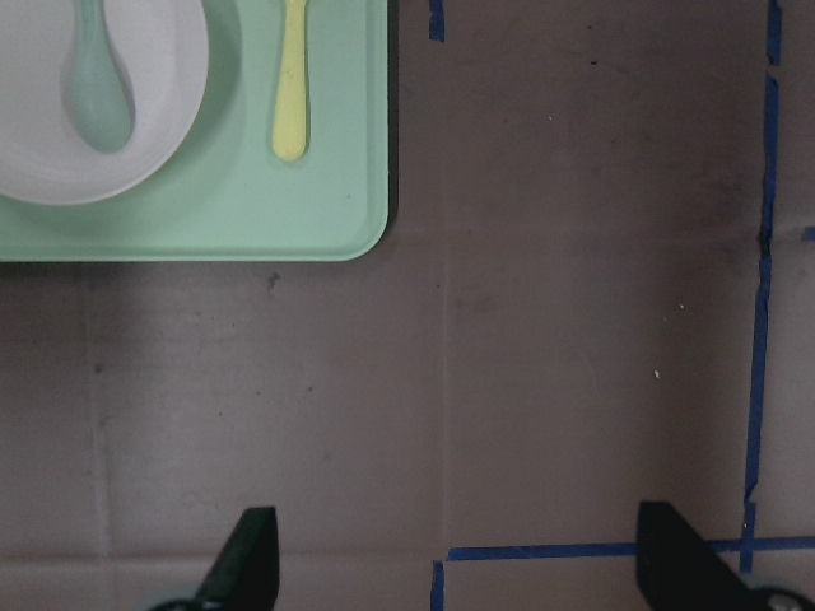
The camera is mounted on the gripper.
distance left right from fingers to the tray seen at 224,200? In cm, please.

left by 14.2

Am I, at my fingertips, closer than 80 cm to the plate seen at 49,166? (Y/N)

Y

For alignment with the tray seen at 224,200, how much vertical motion in the tool frame does the gripper need? In cm, please.

up by 10.5

